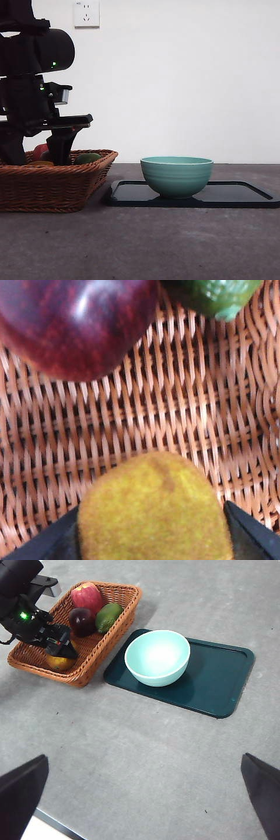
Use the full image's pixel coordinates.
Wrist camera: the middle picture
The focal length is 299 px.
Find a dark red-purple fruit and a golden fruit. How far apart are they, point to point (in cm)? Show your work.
Dark red-purple fruit: at (65, 326), depth ≈ 9.4 cm
Golden fruit: at (154, 524), depth ≈ 9.7 cm
Difference across the image ≈ 6.9 cm
Depth difference = 9.7 - 9.4 = 0.3 cm
Total distance = √(difference across the image² + depth difference²) = √(6.9² + 0.3²) = 6.9 cm
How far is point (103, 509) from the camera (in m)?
0.097
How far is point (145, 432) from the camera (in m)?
0.150
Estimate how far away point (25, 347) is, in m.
0.100
